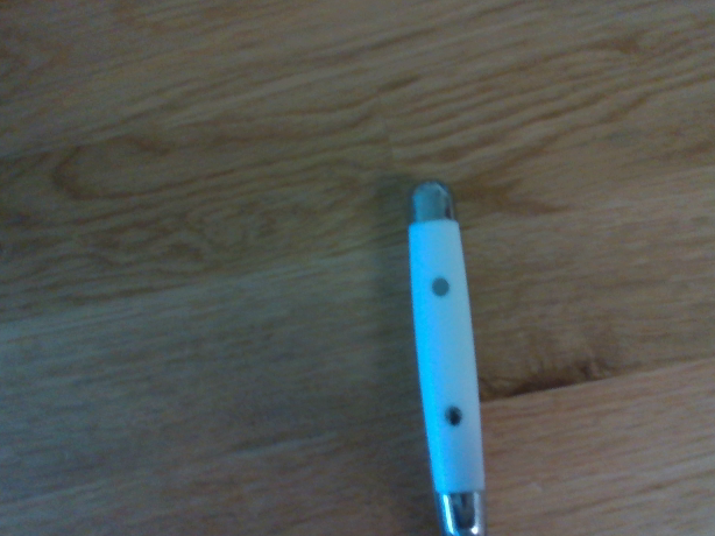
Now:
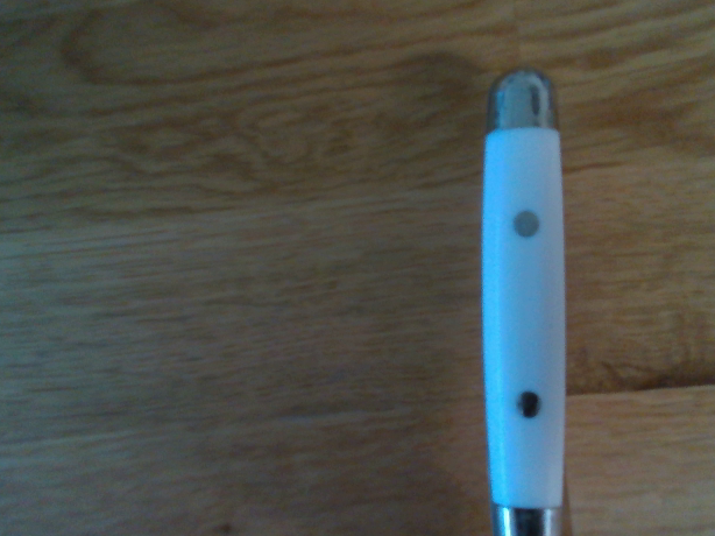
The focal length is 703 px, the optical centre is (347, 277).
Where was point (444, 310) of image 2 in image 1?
[355, 349]
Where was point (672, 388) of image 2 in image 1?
[536, 393]
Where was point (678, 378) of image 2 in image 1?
[539, 385]
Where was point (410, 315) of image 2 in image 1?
[330, 355]
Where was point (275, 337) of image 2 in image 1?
[224, 383]
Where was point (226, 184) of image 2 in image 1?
[180, 267]
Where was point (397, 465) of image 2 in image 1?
[329, 479]
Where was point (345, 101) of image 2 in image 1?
[268, 199]
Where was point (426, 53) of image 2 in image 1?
[326, 160]
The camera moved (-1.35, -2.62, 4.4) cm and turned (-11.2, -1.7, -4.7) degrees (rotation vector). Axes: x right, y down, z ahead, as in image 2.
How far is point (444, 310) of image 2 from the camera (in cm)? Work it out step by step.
Match in image 1: (355, 349)
Lens distortion: small
Without the rotation = (355, 349) rotated by (11.2, 1.7, 4.7) degrees = (376, 213)
Parallax in y = 213 - 310 = -97 px
Pixels from centre = 213 - 277 = -64 px
Depth = (focal length · move down - pixels from centre · move ahead) / parallax = (703 · (-2.62) - (-64) · 4.4) / (-97) = (-1841.86 - (-281.6)) / (-97) = -1560.26 / (-97) = 16.1 cm
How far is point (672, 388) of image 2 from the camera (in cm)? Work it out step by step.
Match in image 1: (536, 393)
Lens distortion: small
Without the rotation = (536, 393) rotated by (11.2, 1.7, 4.7) degrees = (551, 271)
Parallax in x = 551 - 672 = -121 px
Pixels from centre = 551 - 347 = 204 px
Depth = (focal length · move right - pixels from centre · move ahead) / parallax = (703 · (-1.35) - 204 · 4.4) / (-121) = (-949.05 - 897.6) / (-121) = -1846.65 / (-121) = 15.3 cm
